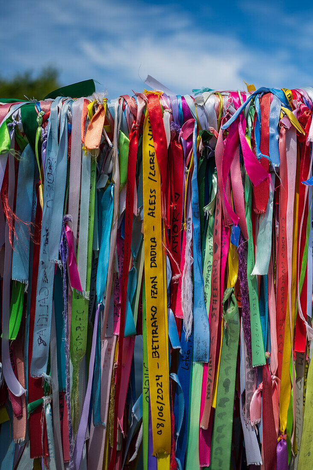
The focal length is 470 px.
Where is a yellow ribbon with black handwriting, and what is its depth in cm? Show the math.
Position in the image: (154, 297)
Edge pixels: (147, 116), (161, 452)
Size in the image = sqrt((161 - 147)^2 + (452 - 116)^2) = 336 px
True size ≈ 46.1 cm
Depth = focal length * true size / size in the image = 470 * 46.1 / 336 = 64.5 cm
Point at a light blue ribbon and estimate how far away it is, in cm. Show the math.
Position in the image: (43, 251)
Edge pixels: (39, 375), (56, 98)
Size in the image = sqrt((56 - 39)^2 + (375 - 98)^2) = 278 px
True size ≈ 38.0 cm
Depth = focal length * true size / size in the image = 470 * 38.0 / 278 = 64.2 cm
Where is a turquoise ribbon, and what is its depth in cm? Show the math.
Position in the image: (23, 216)
Edge pixels: (19, 280), (28, 144)
Size in the image = sqrt((28 - 19)^2 + (280 - 144)^2) = 136 px
True size ≈ 18.9 cm
Depth = focal length * true size / size in the image = 470 * 18.9 / 136 = 65.3 cm
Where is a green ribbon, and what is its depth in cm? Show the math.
Position in the image: (81, 309)
Edge pixels: (73, 428), (94, 161)
Size in the image = sqrt((94 - 73)^2 + (428 - 161)^2) = 268 px
True size ≈ 37.1 cm
Depth = focal length * true size / size in the image = 470 * 37.1 / 268 = 65.1 cm
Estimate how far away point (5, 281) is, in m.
0.656
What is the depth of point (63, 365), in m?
0.670
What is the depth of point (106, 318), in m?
0.653
